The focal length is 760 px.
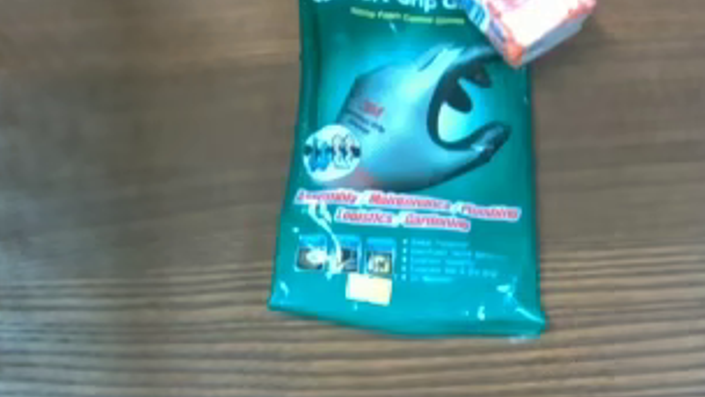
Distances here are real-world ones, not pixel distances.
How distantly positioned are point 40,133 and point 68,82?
3.4 cm

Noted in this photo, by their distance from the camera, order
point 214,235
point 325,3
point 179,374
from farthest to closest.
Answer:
point 325,3 → point 214,235 → point 179,374

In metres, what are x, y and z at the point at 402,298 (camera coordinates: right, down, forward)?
(0.024, 0.050, 0.374)

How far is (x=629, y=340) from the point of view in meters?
0.391

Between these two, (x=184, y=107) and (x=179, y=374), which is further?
(x=184, y=107)

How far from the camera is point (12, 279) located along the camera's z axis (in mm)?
392

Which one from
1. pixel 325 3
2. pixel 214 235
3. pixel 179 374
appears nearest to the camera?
pixel 179 374

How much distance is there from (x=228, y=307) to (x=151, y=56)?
156 mm

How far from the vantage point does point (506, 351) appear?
15.23 inches

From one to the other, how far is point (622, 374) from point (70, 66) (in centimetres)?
34.8

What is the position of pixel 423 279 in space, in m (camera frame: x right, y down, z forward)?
(0.035, 0.041, 0.377)

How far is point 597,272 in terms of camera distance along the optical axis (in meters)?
0.403

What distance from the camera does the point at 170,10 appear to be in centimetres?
45.3

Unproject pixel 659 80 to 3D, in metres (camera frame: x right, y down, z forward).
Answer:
(0.174, -0.066, 0.445)

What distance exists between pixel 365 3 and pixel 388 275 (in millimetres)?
157

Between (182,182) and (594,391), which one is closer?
(594,391)

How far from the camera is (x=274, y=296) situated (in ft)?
1.230

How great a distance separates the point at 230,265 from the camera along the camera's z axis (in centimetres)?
39.8

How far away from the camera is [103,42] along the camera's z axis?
0.444m

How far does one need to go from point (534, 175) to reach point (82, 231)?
0.814ft

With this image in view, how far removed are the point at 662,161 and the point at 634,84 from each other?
0.157 ft

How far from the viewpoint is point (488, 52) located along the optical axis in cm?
42.5

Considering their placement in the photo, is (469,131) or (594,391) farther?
(469,131)
